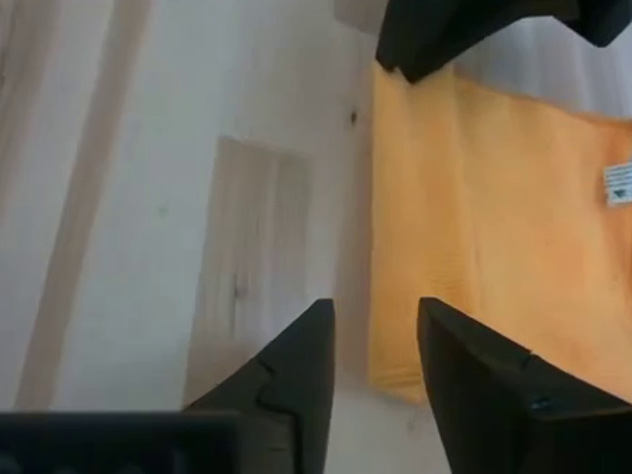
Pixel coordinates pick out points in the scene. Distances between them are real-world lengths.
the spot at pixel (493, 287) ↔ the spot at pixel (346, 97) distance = 10.5 cm
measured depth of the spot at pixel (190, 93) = 17.2 cm
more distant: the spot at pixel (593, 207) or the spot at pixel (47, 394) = The spot at pixel (593, 207)
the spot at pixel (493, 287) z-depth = 19.9 cm
